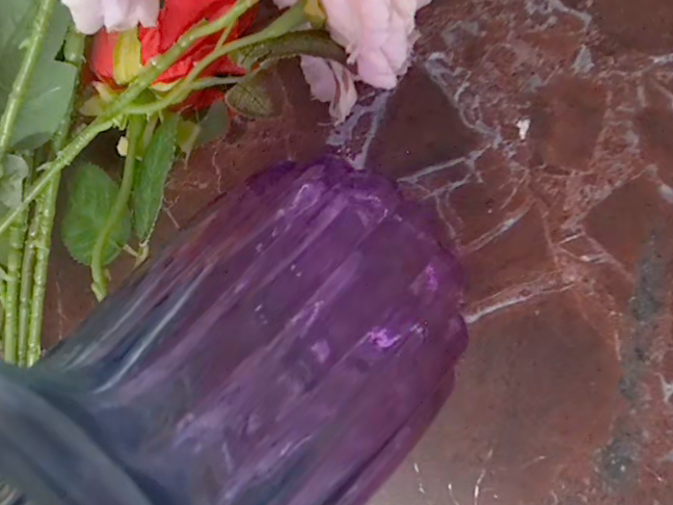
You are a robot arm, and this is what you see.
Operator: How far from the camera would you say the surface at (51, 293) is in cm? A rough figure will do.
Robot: 32 cm
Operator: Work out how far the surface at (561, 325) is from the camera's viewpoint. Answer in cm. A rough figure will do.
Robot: 28 cm
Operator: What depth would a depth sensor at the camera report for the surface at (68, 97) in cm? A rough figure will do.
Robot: 25 cm
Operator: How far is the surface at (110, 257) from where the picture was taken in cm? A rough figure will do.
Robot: 27 cm
